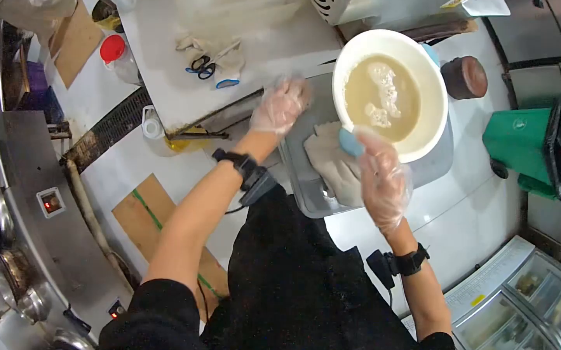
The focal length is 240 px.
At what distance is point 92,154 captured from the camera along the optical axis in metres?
1.19

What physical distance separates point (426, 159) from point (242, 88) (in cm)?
49.8

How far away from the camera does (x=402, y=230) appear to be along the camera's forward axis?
12.82 inches

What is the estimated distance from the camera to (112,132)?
1.21 m

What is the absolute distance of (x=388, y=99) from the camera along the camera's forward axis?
44.2cm

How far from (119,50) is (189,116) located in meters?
0.51

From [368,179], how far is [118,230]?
1.56 meters

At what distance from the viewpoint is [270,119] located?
0.40 metres

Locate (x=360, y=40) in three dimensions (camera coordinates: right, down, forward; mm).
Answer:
(150, -247, 370)

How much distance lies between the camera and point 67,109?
1170 mm

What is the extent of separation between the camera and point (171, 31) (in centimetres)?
51.6

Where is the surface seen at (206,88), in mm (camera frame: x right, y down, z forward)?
(-189, -228, 574)

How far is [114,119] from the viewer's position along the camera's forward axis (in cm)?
120.7

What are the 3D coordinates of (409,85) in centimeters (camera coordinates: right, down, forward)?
(28.0, -19.5, 43.6)

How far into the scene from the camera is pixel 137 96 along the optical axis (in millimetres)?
1209
